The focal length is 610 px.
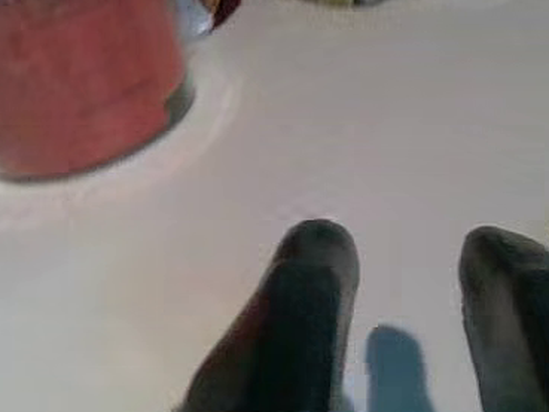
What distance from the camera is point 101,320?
201mm

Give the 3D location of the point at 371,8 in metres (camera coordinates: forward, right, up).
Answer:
(0.333, 0.054, 0.111)

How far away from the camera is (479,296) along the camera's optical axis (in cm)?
9.0

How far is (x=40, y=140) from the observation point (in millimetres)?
255

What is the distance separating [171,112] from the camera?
0.914 ft

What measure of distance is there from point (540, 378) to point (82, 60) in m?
0.215

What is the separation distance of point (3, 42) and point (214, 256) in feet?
0.346

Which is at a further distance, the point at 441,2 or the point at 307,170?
the point at 441,2

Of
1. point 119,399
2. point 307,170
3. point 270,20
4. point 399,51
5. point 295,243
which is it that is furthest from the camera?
point 270,20

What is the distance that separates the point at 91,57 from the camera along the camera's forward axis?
238 mm

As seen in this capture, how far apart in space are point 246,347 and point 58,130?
206mm

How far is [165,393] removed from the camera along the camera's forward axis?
17.2 centimetres

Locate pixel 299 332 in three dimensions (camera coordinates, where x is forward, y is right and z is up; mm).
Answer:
(69, 3, -14)

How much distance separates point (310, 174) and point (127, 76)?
86 millimetres

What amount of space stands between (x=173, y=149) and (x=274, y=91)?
56 millimetres

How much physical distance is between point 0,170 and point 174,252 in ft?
0.338

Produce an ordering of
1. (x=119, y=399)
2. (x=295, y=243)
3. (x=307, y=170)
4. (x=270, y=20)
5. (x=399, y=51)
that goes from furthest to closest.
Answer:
(x=270, y=20) → (x=399, y=51) → (x=307, y=170) → (x=119, y=399) → (x=295, y=243)

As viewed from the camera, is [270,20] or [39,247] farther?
[270,20]

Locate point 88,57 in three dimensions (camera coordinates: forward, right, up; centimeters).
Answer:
(23.8, -6.9, 5.6)

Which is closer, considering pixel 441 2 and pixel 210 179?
pixel 210 179

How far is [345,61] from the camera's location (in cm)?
29.4

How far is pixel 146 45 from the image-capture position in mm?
254

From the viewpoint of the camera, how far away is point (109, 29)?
0.237m
